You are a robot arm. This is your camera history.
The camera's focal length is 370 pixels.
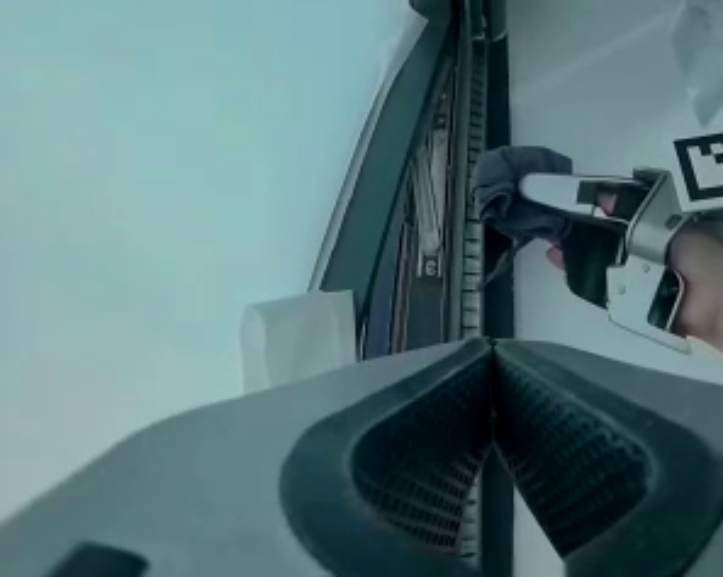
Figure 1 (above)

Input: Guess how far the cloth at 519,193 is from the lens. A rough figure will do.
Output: 28 cm
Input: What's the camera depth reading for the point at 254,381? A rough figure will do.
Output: 27 cm
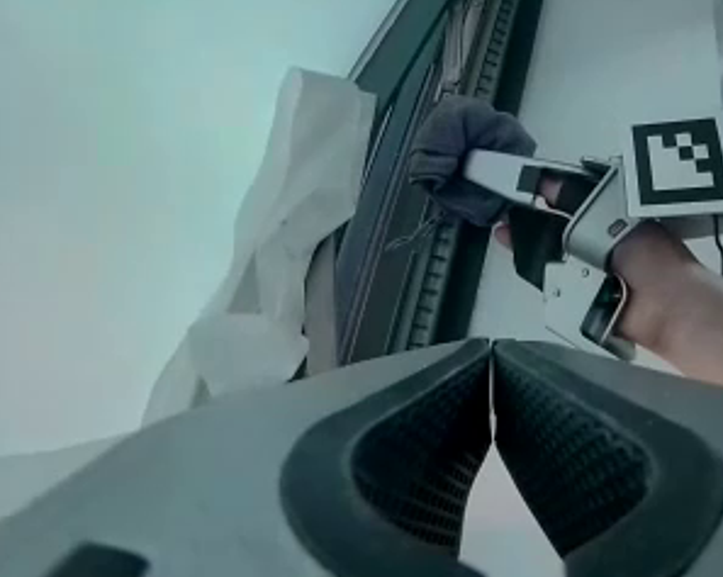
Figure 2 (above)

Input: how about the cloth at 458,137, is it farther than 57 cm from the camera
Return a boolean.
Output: false
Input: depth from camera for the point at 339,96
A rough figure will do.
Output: 29 cm
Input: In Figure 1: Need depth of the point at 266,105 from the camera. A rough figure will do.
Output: 24 cm
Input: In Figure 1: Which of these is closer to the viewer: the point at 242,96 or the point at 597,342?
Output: the point at 242,96
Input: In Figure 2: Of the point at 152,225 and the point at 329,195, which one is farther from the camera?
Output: the point at 329,195
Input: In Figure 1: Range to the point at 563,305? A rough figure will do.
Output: 33 cm
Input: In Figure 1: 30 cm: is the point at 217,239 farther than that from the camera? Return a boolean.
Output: false
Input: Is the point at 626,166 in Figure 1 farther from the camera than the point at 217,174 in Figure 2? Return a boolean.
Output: true
